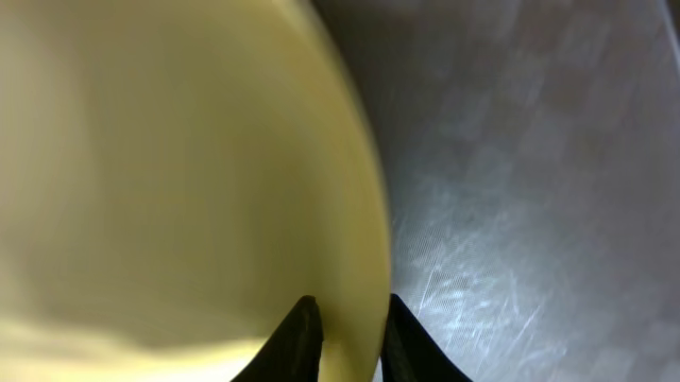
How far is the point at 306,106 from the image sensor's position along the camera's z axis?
3.26 inches

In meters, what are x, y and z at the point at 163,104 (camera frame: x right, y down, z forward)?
(-0.043, -0.021, 0.082)

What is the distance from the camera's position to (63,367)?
3.87 inches

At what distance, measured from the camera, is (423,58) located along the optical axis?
8.6 centimetres

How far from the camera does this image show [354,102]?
0.084 m

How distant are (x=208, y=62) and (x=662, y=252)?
0.137 meters

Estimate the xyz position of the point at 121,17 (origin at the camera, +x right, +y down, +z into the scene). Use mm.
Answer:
(-50, -39, 77)

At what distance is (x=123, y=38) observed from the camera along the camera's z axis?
0.253 feet

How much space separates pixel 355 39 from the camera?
83 millimetres

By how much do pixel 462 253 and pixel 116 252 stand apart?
0.306 feet

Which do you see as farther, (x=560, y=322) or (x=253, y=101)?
(x=560, y=322)

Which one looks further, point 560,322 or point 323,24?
point 560,322

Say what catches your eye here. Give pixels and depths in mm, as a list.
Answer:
- plate (159, 159): 85 mm

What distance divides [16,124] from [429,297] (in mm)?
115

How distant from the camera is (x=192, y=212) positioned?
88 mm

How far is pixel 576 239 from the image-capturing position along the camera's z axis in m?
0.099

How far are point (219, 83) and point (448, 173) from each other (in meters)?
0.062
